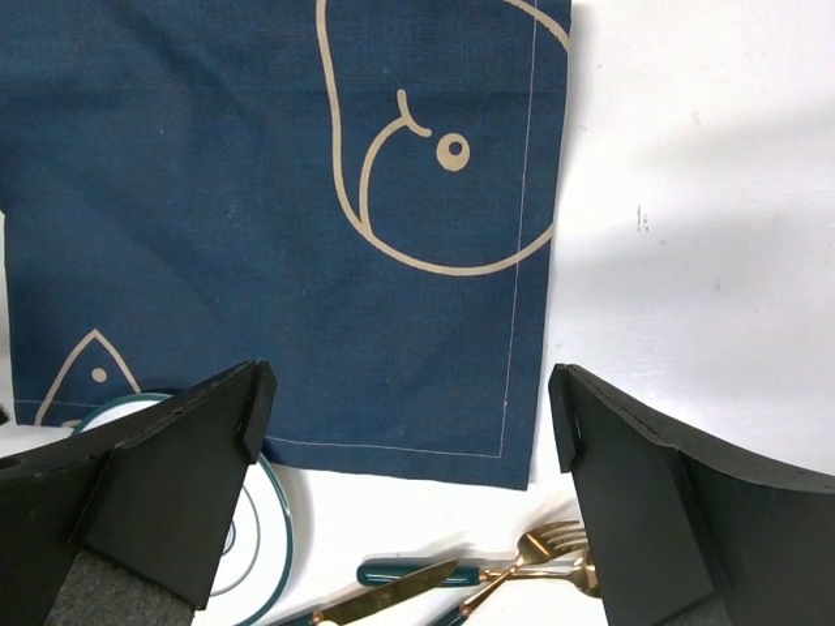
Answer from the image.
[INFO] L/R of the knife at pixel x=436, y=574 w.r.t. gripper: right
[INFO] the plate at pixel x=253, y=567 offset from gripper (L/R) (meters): left 0.118
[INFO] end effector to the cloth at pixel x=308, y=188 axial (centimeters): 17.0
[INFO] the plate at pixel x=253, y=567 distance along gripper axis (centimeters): 0.9
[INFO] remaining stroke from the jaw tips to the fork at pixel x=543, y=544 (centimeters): 0.9
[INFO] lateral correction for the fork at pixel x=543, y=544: right
